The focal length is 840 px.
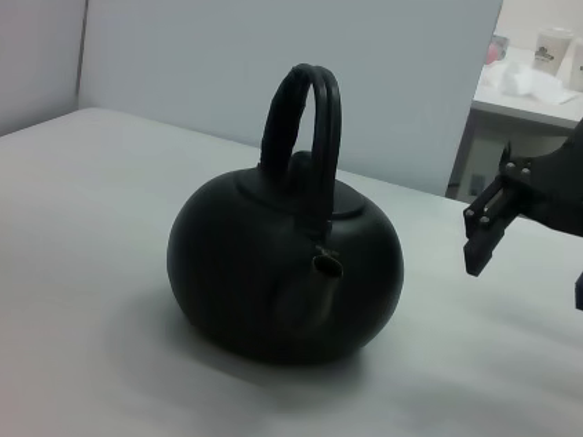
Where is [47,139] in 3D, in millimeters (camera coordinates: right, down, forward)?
(-215, -69, 737)

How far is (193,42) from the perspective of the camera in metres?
0.838

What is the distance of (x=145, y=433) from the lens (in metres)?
0.371

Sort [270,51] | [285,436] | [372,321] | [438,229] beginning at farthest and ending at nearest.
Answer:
1. [270,51]
2. [438,229]
3. [372,321]
4. [285,436]

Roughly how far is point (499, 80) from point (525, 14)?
0.387 m

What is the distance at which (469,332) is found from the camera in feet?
1.750

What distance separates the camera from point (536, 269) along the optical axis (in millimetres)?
667

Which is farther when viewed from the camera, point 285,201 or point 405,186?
point 405,186

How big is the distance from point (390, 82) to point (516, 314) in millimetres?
314

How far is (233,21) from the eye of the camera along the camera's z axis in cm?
82.3

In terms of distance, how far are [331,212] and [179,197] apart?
0.912 ft

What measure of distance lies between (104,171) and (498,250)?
12.94 inches

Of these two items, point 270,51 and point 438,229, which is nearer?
point 438,229

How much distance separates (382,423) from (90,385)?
143 mm

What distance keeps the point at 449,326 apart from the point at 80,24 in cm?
50.8

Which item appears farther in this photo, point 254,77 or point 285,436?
point 254,77

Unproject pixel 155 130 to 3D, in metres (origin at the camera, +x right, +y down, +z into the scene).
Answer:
(-0.136, -0.088, 0.832)

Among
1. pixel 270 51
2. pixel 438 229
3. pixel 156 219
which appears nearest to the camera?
pixel 156 219

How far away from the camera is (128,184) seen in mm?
670

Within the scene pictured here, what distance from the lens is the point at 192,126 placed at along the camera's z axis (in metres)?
0.865

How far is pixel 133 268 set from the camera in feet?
1.724

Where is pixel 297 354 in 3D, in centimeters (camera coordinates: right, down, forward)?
(0.3, 6.8, 42.0)

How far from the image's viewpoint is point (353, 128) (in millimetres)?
833
